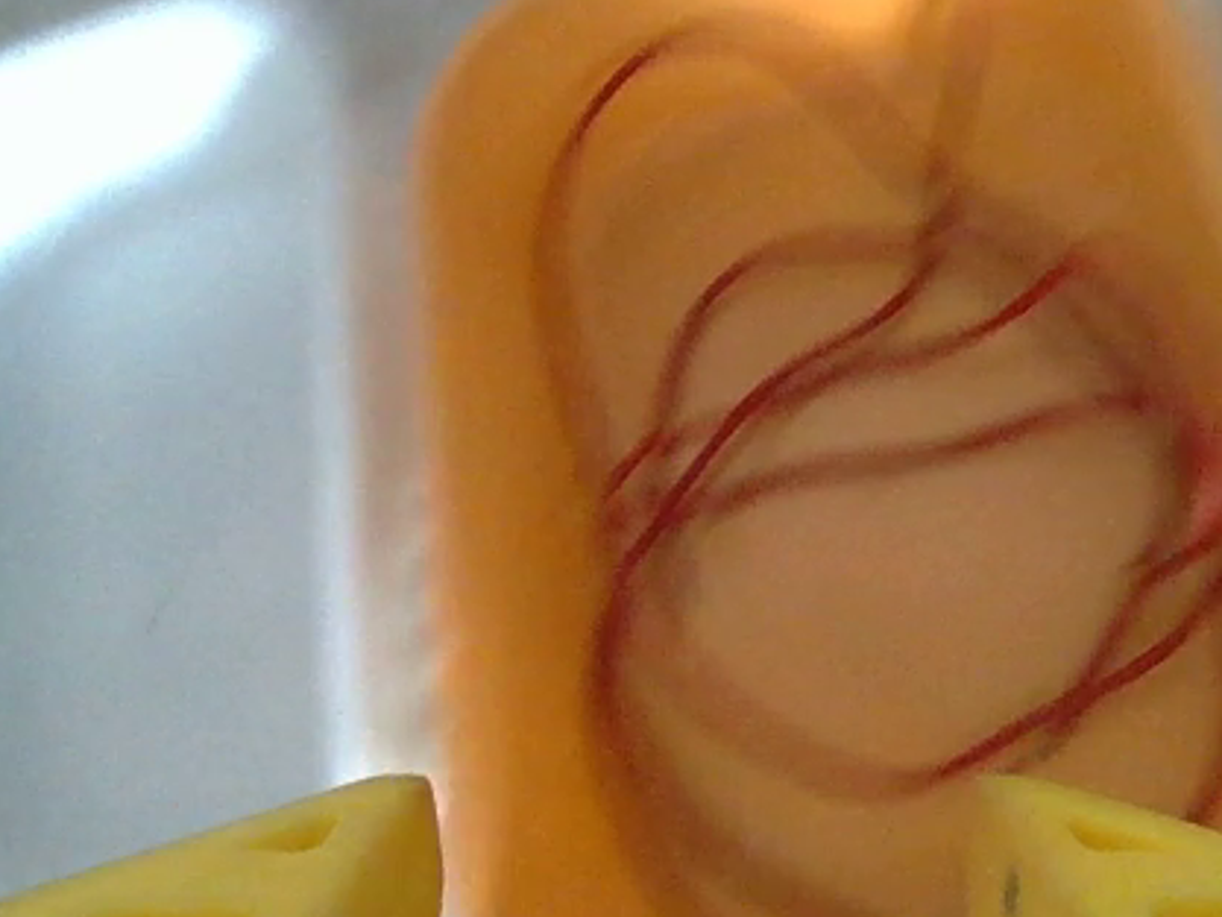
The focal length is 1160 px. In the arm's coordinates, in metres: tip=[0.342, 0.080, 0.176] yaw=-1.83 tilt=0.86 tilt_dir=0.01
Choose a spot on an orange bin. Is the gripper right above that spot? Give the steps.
Orange bin: pixel (1115, 130)
Going straight down, the gripper lands at: (931, 840)
Error right in the image ≈ 0.054 m
Error up in the image ≈ 0.147 m
Image right, in the arm's axes = (cos(yaw), sin(yaw)) = (cos(-1.83), sin(-1.83)) = (-0.256, -0.967)
Image up, in the arm's axes = (-sin(yaw), cos(yaw)) = (0.967, -0.256)
Move = error right × image right + error up × image up = 0.054 × (-0.256, -0.967) + 0.147 × (0.967, -0.256) = (0.128, -0.090) m
Goal = tip + move = (0.342, 0.080) + (0.128, -0.090) = (0.470, -0.010) m
Distance to move = √(0.128² + (-0.090)²) = 0.156 m
Lined up (within 0.02 m)? 0.156 ≥ 0.02, so no
